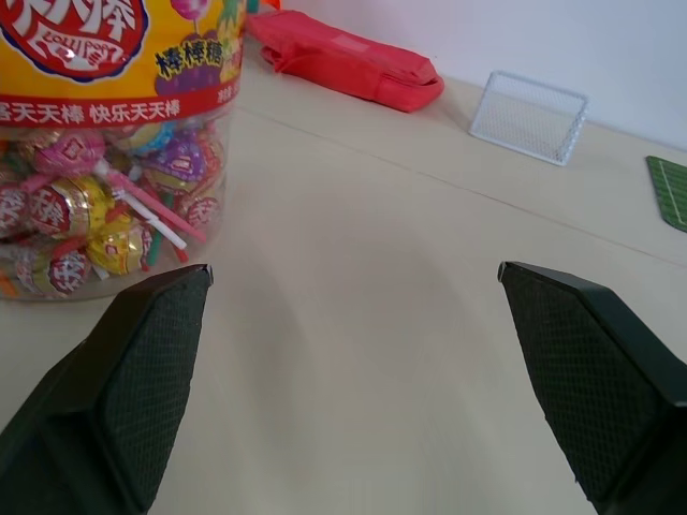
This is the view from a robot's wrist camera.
The real-world distance between pixel (103, 120) and pixel (230, 65) is approximately 0.054 metres.
The camera sees pixel (26, 209) at a depth of 0.146 metres.
Taking depth into account, pixel (554, 177) and pixel (468, 465) are 0.337 metres apart.
